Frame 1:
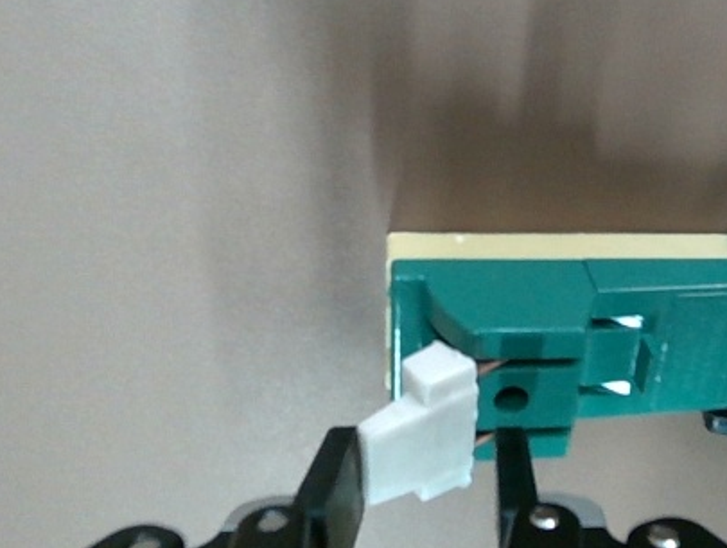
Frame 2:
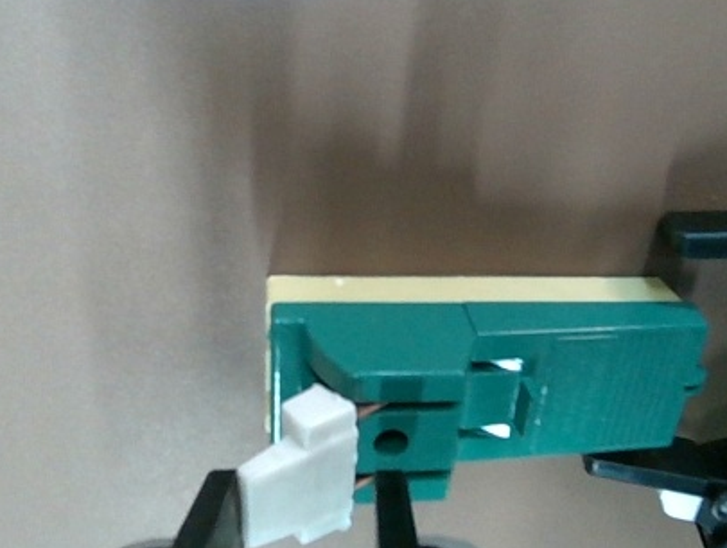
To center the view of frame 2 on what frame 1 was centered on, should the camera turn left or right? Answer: left
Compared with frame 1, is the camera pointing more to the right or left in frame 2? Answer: right
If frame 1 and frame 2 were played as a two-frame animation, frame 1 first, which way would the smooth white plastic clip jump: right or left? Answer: left
